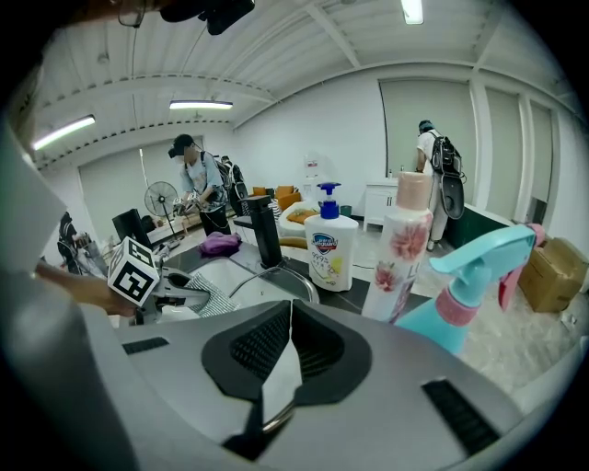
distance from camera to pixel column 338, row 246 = 0.7 ft.
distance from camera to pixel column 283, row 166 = 9.5 ft.
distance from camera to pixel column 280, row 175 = 10.0 ft.
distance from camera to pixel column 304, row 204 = 7.8 ft.
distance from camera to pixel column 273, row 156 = 9.7 ft.
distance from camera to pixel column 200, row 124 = 9.0 ft.
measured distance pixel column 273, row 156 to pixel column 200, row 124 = 7.8 ft.
